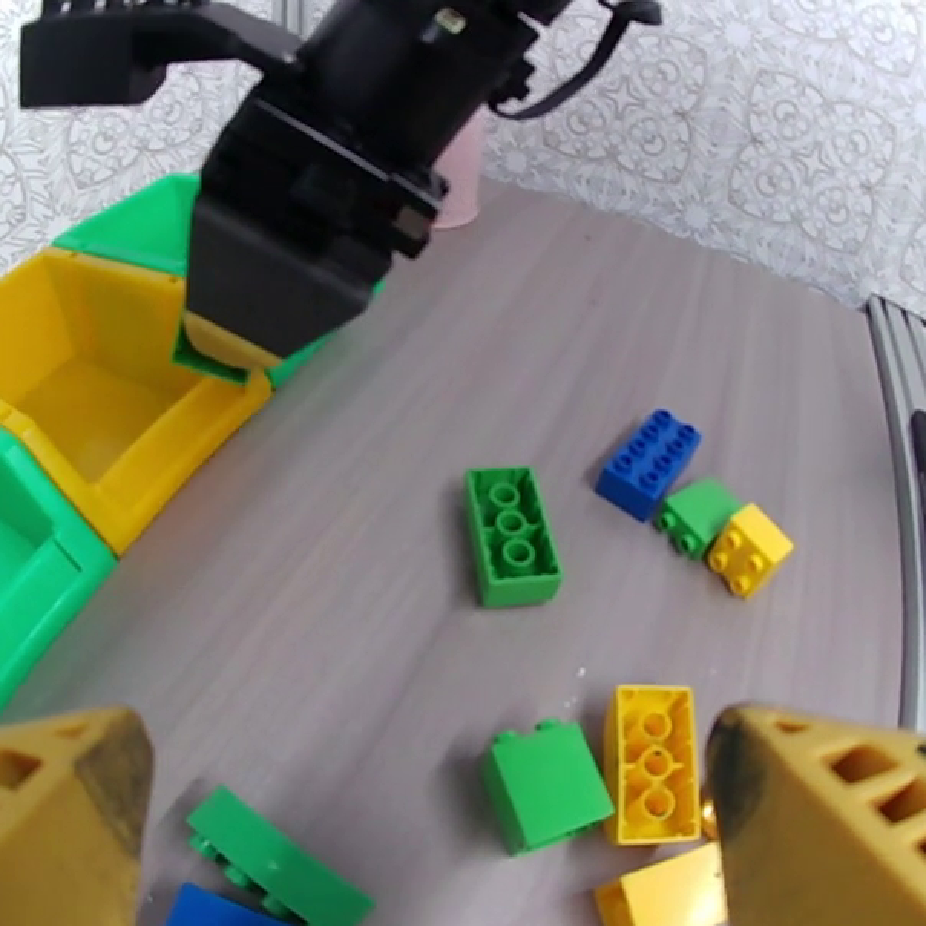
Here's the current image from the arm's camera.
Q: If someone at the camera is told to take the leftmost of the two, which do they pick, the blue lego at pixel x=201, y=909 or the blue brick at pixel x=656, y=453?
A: the blue lego
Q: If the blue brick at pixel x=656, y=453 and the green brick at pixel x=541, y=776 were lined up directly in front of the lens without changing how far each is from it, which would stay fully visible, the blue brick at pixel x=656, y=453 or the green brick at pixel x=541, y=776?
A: the green brick
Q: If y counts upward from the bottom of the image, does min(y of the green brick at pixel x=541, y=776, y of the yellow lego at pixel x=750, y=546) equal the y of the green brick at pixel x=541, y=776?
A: yes
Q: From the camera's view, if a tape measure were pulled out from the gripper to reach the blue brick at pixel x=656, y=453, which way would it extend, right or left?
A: right
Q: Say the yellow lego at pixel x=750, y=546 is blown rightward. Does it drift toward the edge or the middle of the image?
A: the edge
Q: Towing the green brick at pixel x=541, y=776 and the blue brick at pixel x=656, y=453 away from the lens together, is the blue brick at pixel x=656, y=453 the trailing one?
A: no
